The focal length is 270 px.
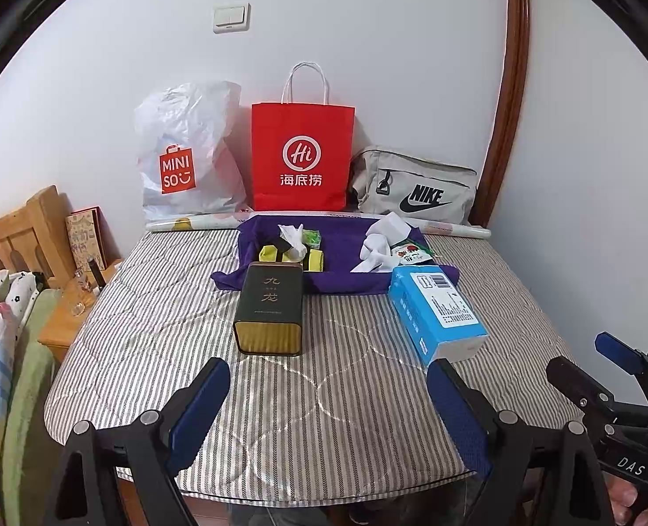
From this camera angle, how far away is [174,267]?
46.1 cm

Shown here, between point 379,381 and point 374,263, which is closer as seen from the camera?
point 379,381

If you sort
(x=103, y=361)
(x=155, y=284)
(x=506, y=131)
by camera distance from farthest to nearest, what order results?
(x=506, y=131) → (x=155, y=284) → (x=103, y=361)

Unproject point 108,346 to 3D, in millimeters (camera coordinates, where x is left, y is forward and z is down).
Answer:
(322, 293, 115)

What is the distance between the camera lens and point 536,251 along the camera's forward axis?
600 millimetres

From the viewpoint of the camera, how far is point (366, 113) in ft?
2.108

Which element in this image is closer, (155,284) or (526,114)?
(155,284)

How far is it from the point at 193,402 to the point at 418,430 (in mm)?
275

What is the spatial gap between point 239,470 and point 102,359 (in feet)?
0.837

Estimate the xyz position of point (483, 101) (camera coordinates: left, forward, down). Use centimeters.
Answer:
(-48.5, 62.2, -51.8)

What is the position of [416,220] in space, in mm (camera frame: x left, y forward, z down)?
(-225, 634, -108)

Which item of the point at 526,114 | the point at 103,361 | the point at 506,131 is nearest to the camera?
the point at 103,361

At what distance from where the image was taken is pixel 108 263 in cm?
72.8

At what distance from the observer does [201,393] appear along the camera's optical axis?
7.9cm

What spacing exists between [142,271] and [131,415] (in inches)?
11.98

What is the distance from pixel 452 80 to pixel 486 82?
129 millimetres

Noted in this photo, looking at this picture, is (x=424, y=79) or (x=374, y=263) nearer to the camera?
(x=374, y=263)

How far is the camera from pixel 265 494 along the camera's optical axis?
0.185 metres

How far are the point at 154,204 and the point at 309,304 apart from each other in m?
0.447

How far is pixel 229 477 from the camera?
0.193 metres

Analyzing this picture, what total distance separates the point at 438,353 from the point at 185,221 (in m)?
0.559

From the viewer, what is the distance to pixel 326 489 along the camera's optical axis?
19.5 centimetres

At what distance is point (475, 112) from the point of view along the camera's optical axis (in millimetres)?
645
